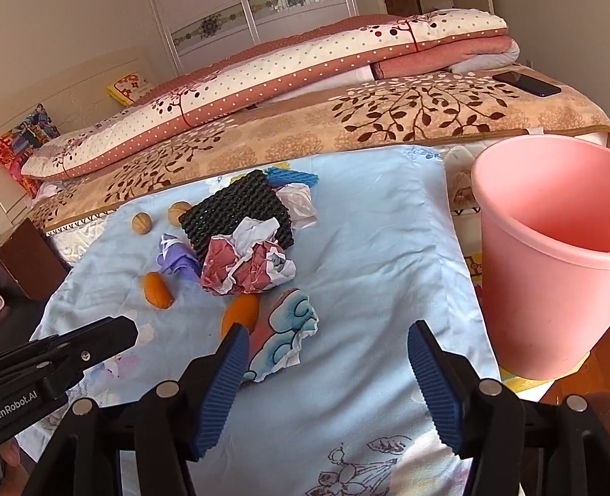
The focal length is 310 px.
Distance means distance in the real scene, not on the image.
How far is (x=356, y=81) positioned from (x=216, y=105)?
1.170ft

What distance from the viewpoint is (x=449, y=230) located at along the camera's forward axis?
0.273 m

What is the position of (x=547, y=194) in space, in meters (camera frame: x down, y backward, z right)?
(-0.068, -0.308, 0.304)

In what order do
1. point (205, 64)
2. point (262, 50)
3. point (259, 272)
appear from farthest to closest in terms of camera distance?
point (205, 64), point (262, 50), point (259, 272)

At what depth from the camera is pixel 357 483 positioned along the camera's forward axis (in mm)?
129

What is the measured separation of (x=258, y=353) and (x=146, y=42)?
294.0 centimetres

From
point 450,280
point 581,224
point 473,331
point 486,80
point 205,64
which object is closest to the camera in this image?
point 473,331

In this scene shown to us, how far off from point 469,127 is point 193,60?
114.55 inches

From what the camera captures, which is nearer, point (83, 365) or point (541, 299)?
point (83, 365)

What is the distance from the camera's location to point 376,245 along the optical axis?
273 mm

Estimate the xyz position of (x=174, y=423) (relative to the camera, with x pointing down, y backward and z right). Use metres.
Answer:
(0.042, -0.063, -0.033)

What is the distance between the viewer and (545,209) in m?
0.318

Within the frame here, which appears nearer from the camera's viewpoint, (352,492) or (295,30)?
(352,492)

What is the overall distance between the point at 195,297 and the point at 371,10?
317.9cm

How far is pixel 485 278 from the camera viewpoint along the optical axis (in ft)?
0.958

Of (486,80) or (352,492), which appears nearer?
(352,492)

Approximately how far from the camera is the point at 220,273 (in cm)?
25.9

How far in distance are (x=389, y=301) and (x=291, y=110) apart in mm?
539

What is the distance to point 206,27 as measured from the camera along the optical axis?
2246mm

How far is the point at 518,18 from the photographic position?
138.2 centimetres

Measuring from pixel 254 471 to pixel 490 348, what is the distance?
17.7cm

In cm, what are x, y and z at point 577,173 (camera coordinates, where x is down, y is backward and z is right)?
(-9.2, -26.5, 32.6)

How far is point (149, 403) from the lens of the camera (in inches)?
2.64
